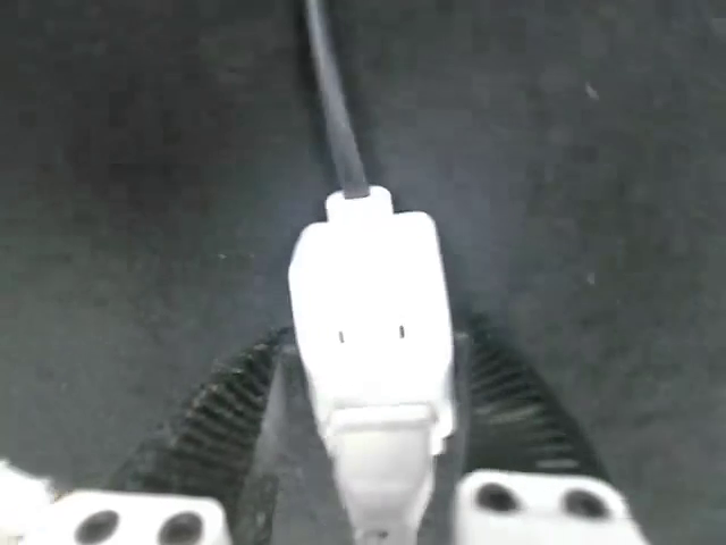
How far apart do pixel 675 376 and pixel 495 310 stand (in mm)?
44

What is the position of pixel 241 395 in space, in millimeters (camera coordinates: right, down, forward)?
(-22, 25, 99)

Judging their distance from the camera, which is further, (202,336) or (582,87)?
(202,336)

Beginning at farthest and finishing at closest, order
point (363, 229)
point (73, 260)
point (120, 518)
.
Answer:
point (73, 260) > point (363, 229) > point (120, 518)

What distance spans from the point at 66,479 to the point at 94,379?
0.054 metres

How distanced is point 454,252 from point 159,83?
0.066 m

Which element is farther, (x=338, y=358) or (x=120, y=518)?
(x=338, y=358)

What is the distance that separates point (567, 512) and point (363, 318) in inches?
1.73

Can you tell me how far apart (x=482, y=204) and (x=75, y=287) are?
0.098m

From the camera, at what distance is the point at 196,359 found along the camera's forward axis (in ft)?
0.442

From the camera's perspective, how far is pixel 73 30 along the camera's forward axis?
0.094m

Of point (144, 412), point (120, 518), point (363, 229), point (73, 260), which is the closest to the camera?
point (120, 518)

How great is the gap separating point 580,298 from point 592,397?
3.0cm

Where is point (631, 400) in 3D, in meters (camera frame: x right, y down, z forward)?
(0.065, 0.032, 0.123)

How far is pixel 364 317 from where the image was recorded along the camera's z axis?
0.095 m

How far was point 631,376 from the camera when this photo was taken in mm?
119

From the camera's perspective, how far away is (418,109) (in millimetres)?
93

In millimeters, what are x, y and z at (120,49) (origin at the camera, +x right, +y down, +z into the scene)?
(-43, -39, 94)

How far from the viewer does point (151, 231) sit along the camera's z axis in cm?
11.5

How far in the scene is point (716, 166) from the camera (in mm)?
91

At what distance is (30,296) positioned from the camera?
13.0 cm

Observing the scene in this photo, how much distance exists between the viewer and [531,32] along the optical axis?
8.4 centimetres

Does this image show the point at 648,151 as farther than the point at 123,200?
No
